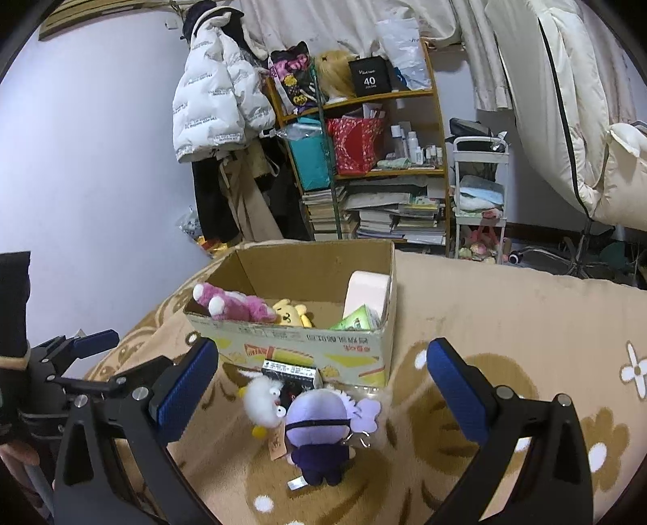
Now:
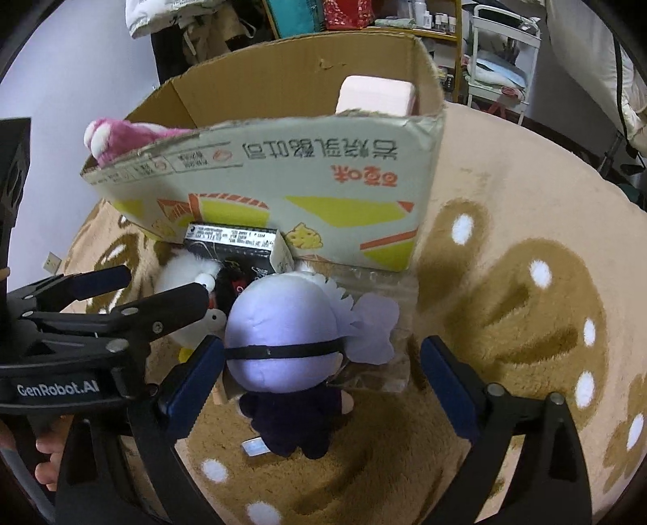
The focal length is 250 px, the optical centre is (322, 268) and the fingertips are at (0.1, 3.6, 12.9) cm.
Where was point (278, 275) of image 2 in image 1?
[316, 390]
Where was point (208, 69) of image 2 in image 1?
[263, 250]
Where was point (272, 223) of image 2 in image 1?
[314, 365]
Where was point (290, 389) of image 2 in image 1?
[321, 442]
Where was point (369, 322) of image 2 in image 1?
[363, 412]
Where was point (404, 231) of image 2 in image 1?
[377, 368]
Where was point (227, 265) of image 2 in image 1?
[287, 383]
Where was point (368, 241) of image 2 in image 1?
[362, 373]
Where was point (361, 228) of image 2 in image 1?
[358, 367]
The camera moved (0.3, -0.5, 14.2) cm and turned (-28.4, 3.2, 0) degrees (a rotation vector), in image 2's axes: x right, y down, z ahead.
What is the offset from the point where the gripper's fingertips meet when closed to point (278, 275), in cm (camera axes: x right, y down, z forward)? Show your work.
Match in image 1: (316, 390)
Lens distortion: small
With the camera's turn undone = (316, 390) rotated by (28.4, -3.2, 0) degrees = (303, 258)
Parallax in x = 303 − 278 = 25 px
Pixels from centre = 303 − 322 = -19 px
Depth = (focal length × move right − pixels from centre × move ahead) / parallax = (250 × 0.3 − (-19) × 14.2) / 25 = (75 − (-269.8)) / 25 = 344.8 / 25 = 13.8 cm
Right of the camera = (x − centre x) × depth / focal length = (278 − 322) × 13.8 / 250 = -2.4 cm
Down from the camera = (y − centre y) × depth / focal length = (275 − 268) × 13.8 / 250 = 0.4 cm
Offset = (right, down, depth) − fingertips = (-2.4, 0.4, 13.8) − (0.1, 3.6, 12.9) = (-2.5, -3.2, 0.9) cm
Between the fingers? no
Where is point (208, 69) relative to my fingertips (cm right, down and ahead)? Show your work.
Match in image 1: (263, 250)
Lens distortion: too large to triangulate
Depth by eye ≈ 16.4 cm
Right of the camera ≈ -11.0 cm
Down from the camera ≈ -19.1 cm
Offset = (right, down, depth) − fingertips = (-11.0, -19.1, 16.4) − (0.1, 3.6, 12.9) = (-11.1, -22.7, 3.5) cm
Between the fingers? no
